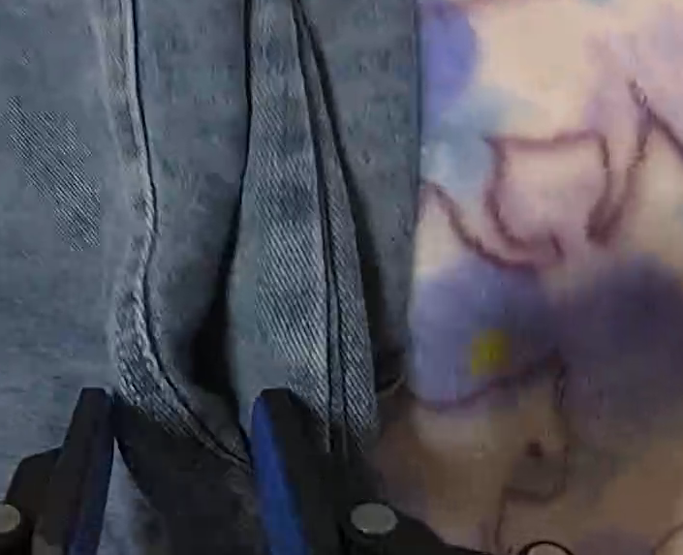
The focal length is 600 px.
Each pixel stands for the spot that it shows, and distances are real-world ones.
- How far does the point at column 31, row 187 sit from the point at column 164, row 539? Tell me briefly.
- 9.5 centimetres or so.
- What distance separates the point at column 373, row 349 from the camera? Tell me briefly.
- The depth is 13.5 centimetres.
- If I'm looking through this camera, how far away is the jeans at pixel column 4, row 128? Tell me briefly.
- Roughly 13.1 centimetres from the viewpoint.
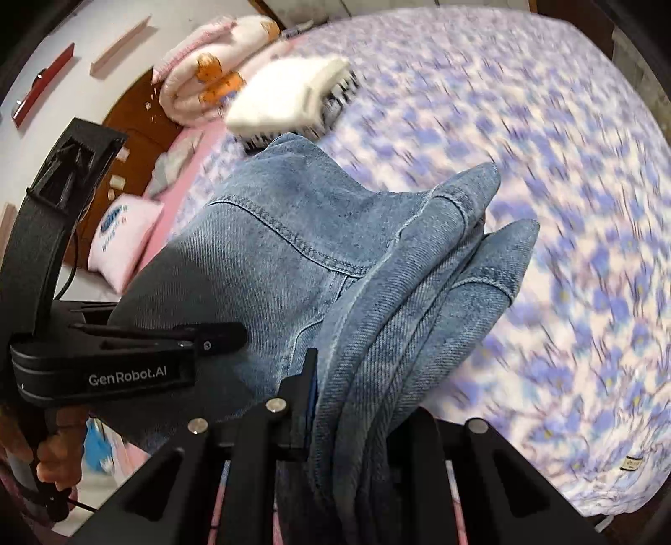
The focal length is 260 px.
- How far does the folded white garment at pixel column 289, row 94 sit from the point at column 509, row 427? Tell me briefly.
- 80.7 centimetres or so.
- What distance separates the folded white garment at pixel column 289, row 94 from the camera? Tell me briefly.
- The depth is 50.5 centimetres.
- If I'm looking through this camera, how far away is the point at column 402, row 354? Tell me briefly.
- Roughly 8.2 centimetres from the viewpoint.
